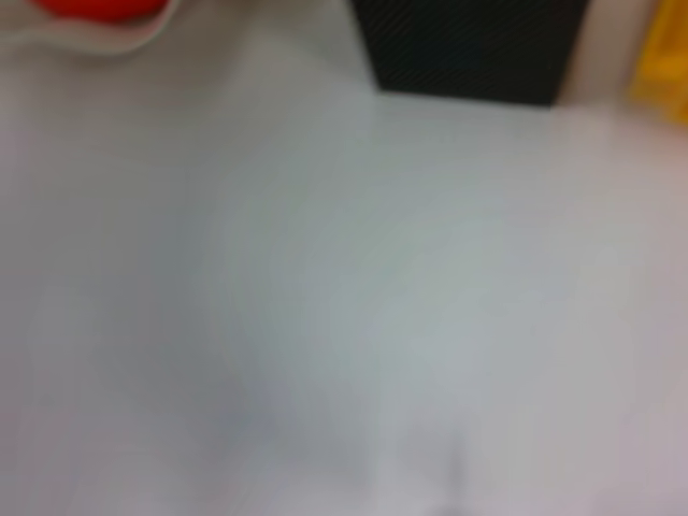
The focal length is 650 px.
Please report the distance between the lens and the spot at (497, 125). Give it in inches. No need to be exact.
10 inches.
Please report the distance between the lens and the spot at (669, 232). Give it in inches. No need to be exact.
10 inches.
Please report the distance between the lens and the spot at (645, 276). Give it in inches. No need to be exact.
9 inches.
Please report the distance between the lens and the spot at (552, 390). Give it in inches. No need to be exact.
9 inches.
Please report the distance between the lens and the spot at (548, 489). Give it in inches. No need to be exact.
9 inches.
